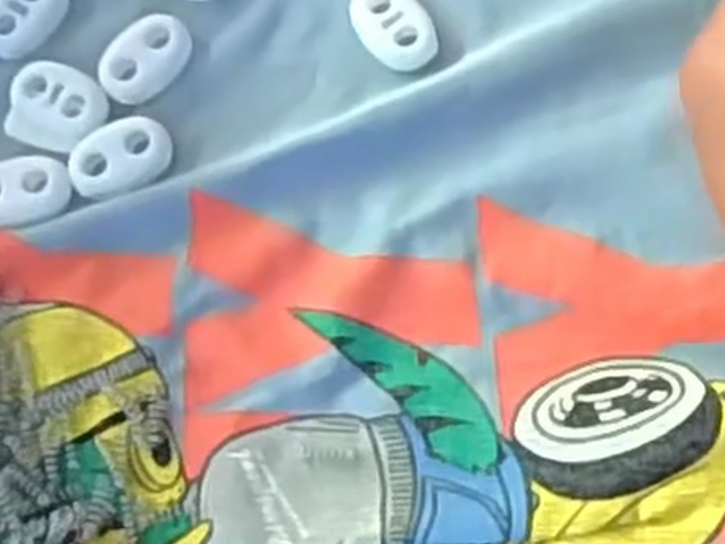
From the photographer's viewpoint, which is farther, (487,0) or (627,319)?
(487,0)

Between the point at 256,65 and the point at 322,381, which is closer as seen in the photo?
the point at 322,381

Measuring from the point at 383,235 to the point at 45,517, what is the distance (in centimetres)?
8.8

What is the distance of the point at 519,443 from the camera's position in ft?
0.742

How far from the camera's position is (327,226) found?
0.248m

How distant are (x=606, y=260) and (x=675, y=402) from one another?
3.3cm

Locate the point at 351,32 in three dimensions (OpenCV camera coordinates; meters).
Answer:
(-0.002, -0.054, 0.261)

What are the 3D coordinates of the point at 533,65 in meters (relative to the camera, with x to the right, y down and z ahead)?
(0.037, -0.045, 0.248)

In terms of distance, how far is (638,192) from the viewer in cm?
23.7

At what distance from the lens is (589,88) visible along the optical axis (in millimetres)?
246

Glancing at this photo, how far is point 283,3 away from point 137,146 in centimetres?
4.6

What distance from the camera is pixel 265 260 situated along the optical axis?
0.249 metres

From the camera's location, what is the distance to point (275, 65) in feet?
0.856

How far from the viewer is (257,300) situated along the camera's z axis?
247 mm

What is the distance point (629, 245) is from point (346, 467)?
2.91 inches

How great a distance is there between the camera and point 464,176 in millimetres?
245

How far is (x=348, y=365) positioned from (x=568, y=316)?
1.83 inches

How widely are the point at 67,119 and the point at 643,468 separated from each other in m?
0.145

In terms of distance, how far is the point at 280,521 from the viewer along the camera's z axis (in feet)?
0.759

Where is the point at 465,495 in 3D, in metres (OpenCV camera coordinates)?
(0.021, 0.044, 0.226)
